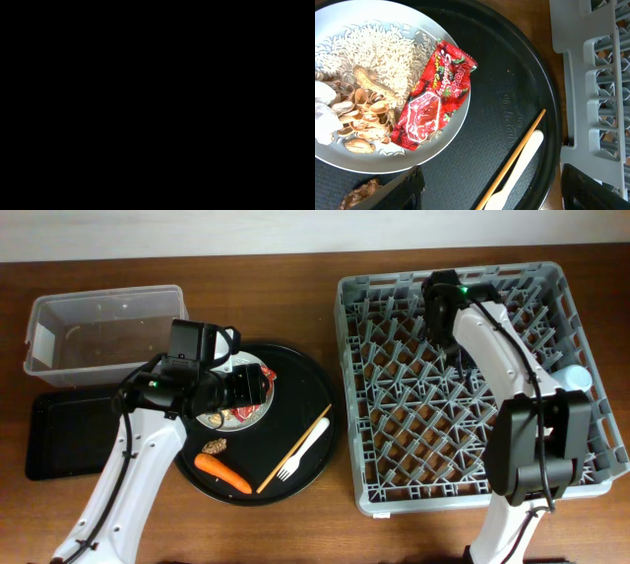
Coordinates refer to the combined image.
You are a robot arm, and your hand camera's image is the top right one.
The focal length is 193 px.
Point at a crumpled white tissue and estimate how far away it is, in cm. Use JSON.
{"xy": [317, 112], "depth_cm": 17.0}
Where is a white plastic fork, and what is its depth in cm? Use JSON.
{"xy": [523, 159], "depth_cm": 28.4}
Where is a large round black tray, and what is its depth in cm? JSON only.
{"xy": [499, 71], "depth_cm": 27.5}
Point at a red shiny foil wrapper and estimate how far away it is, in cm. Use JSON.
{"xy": [431, 97], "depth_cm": 21.7}
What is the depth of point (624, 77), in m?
0.268
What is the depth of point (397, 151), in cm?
22.6
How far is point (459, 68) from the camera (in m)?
0.226
